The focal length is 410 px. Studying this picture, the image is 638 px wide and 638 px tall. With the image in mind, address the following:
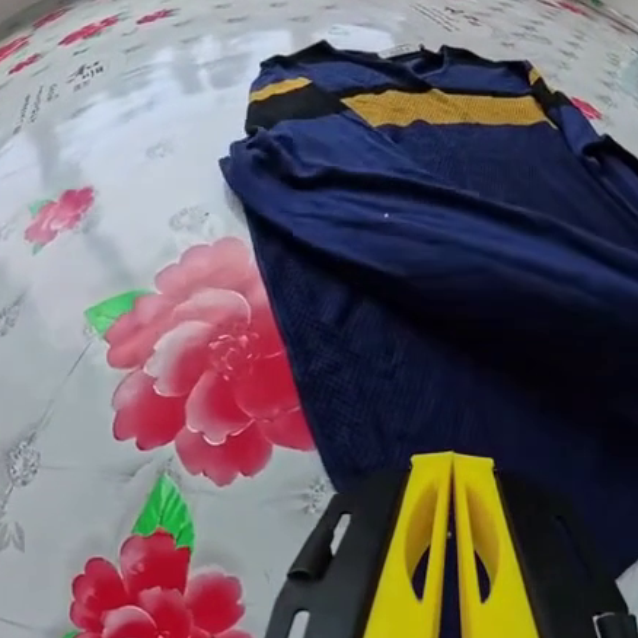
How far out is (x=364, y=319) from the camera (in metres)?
0.325

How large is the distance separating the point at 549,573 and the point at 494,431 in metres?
0.226

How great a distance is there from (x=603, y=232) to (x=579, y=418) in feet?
0.843

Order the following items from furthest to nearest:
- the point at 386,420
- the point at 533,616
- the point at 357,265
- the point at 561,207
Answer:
1. the point at 561,207
2. the point at 357,265
3. the point at 386,420
4. the point at 533,616

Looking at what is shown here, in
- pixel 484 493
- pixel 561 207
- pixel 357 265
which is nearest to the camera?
pixel 484 493

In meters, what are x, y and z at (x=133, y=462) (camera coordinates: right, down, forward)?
(-0.138, 0.089, 0.278)

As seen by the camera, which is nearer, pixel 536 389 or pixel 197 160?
pixel 536 389

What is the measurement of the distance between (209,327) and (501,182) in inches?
13.41

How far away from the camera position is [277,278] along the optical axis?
35.1cm

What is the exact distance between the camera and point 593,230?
1.319 ft

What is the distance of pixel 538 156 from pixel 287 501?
501 millimetres

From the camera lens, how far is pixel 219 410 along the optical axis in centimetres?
29.5

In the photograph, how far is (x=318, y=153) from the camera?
17.12 inches

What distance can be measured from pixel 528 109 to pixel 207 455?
2.063 ft

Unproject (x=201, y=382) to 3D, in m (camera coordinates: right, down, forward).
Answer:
(-0.088, 0.042, 0.308)

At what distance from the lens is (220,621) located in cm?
21.6

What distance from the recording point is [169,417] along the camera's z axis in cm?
29.4

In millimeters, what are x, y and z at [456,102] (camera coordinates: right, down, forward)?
(165, -317, 545)

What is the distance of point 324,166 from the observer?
420 mm

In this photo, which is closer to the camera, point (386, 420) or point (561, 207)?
point (386, 420)

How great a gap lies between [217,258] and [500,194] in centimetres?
29.2

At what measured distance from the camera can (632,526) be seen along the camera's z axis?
0.718 feet

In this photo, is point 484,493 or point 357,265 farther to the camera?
point 357,265
